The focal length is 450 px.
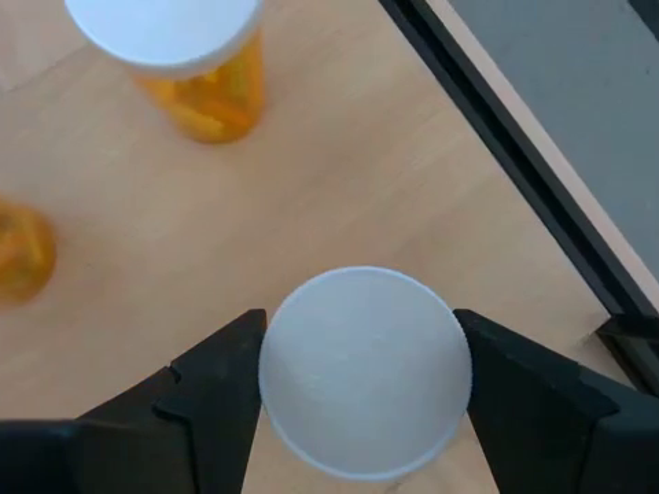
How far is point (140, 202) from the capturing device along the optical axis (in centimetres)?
16.3

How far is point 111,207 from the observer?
0.162 meters

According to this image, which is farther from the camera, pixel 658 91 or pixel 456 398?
pixel 658 91

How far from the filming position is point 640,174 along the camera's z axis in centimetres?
76.7

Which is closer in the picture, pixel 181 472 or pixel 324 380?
pixel 181 472

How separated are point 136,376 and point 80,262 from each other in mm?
46

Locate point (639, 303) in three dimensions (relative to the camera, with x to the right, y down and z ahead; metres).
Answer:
(0.136, 0.025, 0.196)

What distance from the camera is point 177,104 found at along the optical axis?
0.131m

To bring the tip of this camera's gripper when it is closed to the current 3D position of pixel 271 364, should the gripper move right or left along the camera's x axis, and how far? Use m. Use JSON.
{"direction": "left", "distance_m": 0.021}

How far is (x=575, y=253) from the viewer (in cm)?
19.3

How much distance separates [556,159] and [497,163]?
0.053 meters

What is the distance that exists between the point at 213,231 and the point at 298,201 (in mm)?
33

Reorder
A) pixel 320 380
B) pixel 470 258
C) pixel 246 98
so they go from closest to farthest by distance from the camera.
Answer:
pixel 320 380 < pixel 246 98 < pixel 470 258

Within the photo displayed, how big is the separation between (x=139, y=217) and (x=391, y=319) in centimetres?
11.0

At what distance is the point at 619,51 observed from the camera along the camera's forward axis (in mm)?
784

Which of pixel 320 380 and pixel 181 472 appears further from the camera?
pixel 320 380

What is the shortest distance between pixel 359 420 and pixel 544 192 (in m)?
0.148

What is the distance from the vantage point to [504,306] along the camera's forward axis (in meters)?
0.169

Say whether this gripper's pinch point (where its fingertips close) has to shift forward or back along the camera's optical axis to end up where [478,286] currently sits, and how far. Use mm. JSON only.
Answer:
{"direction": "forward", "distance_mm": 60}

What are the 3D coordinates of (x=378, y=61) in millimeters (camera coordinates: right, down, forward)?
(19, -72, 173)

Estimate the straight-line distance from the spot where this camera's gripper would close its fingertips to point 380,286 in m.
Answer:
0.018

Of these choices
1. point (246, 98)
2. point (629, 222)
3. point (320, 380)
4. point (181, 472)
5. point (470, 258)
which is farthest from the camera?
point (629, 222)

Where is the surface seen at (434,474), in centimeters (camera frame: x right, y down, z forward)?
(4.8, 10.5, 20.5)

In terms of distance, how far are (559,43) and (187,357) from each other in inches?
35.31

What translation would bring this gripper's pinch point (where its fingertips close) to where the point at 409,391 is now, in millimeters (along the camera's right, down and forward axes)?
(8, 11, -15)

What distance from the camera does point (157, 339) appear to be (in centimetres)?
15.9

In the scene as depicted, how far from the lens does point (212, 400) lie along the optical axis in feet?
0.218
